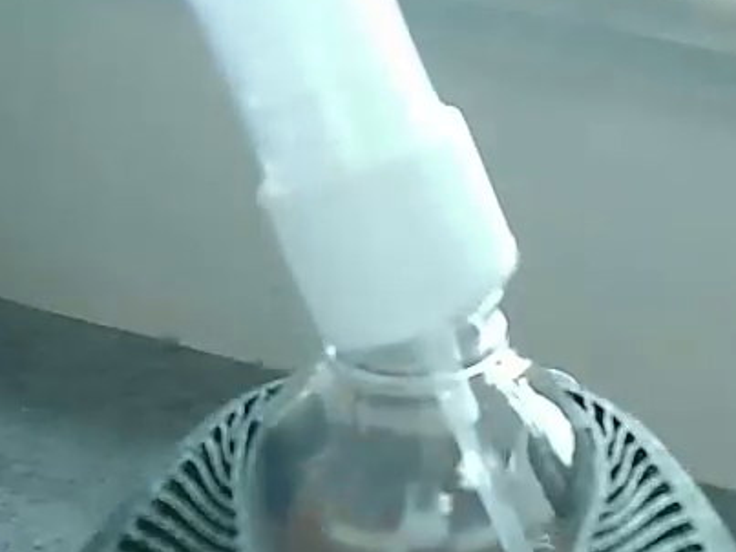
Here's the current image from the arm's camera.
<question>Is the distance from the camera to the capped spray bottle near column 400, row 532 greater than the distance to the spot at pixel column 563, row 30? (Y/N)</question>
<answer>N</answer>
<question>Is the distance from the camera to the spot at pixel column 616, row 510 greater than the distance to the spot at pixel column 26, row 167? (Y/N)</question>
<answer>N</answer>
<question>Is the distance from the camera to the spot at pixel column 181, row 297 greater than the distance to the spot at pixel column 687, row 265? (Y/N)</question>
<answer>Y</answer>
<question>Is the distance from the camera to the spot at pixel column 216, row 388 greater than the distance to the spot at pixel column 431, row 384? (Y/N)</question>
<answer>Y</answer>
